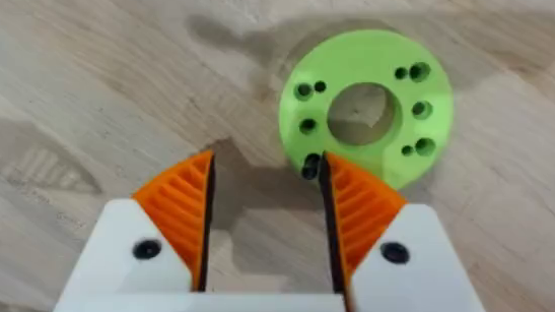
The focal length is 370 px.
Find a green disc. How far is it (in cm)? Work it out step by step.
Pixel: (376, 57)
Edge pixels: (284, 88), (452, 121)
Apparent span = sqrt((452 - 284)^2 + (121 - 88)^2) = 171 px
Physical span: about 8.7 cm
Depth = focal length * physical span / apparent span = 370 * 8.7 / 171 = 18.8 cm
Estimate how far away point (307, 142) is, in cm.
19.9
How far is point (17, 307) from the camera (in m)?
0.272
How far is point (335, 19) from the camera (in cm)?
20.2
